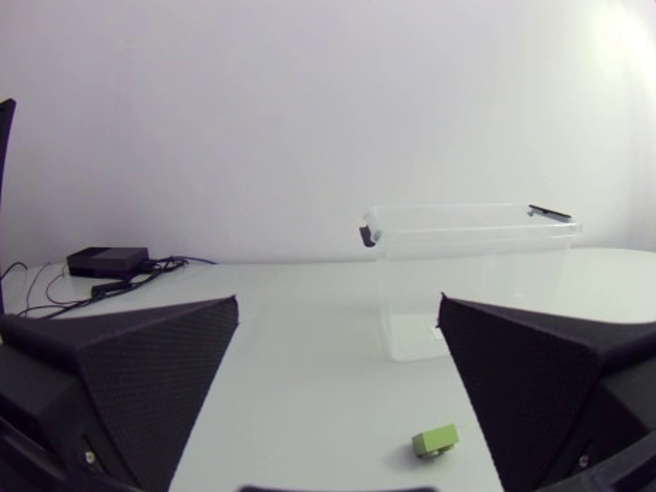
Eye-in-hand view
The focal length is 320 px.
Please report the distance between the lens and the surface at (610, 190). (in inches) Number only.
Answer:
29.2
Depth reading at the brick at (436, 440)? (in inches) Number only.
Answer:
8.8
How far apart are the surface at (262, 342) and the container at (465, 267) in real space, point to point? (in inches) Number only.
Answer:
11.8
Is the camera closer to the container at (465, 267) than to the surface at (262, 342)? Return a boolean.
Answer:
true
